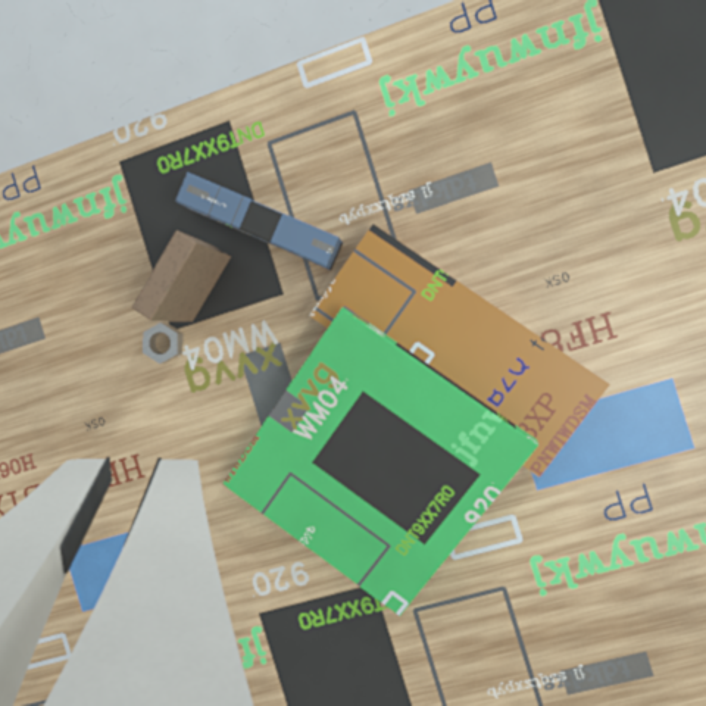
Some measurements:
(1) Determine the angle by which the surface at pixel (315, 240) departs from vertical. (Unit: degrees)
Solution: Around 90 deg.
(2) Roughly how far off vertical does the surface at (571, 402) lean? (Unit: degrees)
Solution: Around 90 deg.
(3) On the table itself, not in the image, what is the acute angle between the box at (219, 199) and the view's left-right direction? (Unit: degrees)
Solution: Around 24 deg.
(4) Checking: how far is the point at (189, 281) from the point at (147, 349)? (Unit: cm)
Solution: Around 6 centimeters.
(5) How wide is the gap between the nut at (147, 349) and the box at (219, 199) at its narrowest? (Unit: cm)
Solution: Around 6 centimeters.
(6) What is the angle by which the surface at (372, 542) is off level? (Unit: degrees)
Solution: Around 9 deg.
